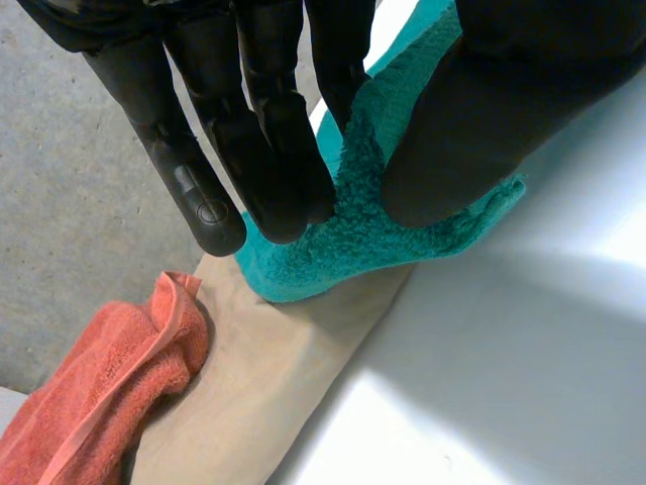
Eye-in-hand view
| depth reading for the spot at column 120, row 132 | 60 cm |
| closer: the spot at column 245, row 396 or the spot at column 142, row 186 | the spot at column 245, row 396 |
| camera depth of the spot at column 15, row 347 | 58 cm |
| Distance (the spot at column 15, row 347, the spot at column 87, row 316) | 10 cm |
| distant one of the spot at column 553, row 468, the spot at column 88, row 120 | the spot at column 88, row 120 |
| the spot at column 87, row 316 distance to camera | 61 cm |
